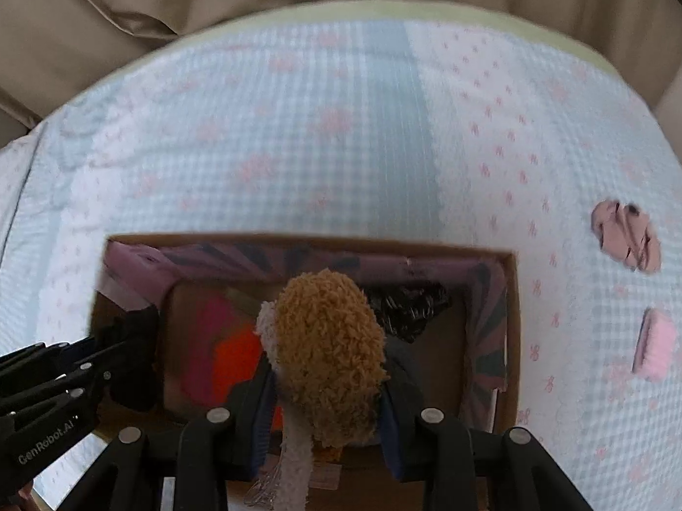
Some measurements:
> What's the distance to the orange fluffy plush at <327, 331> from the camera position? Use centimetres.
9.4 cm
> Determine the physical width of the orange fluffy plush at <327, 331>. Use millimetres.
35 mm
